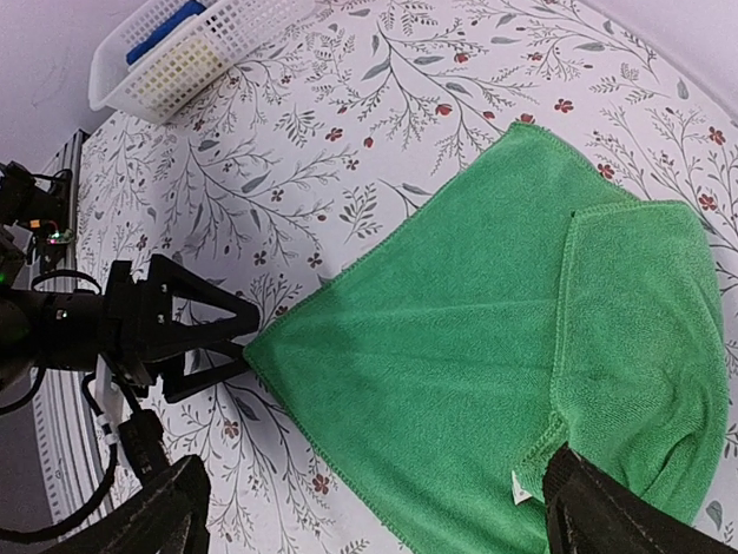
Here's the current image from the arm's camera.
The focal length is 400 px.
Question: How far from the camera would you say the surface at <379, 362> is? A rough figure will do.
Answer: 27 centimetres or so.

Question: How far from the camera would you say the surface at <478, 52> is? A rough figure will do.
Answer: 35 centimetres or so.

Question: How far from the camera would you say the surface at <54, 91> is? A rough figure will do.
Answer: 53 centimetres or so.

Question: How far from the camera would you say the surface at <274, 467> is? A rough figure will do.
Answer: 27 centimetres or so.

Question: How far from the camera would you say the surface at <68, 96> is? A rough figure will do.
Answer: 55 centimetres or so.

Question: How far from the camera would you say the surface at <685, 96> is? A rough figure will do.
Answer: 26 centimetres or so.

